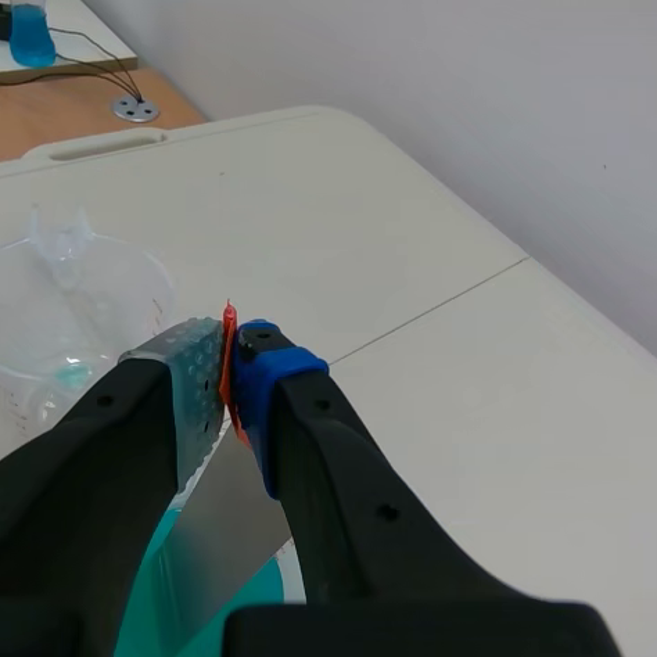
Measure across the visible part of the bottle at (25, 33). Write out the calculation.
Physical span ≈ 5.7 cm
Opposite edges: (11, 33), (49, 33)
Span in the image = 49 - 11 = 38 px
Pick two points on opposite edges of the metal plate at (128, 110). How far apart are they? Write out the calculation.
Physical span ≈ 7.7 cm
Opposite edges: (113, 104), (158, 115)
Span in the image = √((158 - 113)² + (115 - 104)²) = 46 px
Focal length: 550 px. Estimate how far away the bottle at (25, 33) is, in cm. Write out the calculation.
Depth = focal length × physical span / span in the image = 550 × 5.7 / 38 = 82.5 cm
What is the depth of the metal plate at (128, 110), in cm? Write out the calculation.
Depth = focal length × physical span / span in the image = 550 × 7.7 / 46 = 92.1 cm
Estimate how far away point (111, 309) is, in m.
0.286
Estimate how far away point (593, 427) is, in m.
0.382
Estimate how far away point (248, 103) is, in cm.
82.8
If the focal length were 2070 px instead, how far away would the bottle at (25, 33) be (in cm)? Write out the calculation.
Depth = focal length × physical span / span in the image = 2070 × 5.7 / 38 = 310.5 cm
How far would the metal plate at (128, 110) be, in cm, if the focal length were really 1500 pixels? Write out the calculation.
Depth = focal length × physical span / span in the image = 1500 × 7.7 / 46 = 251.1 cm
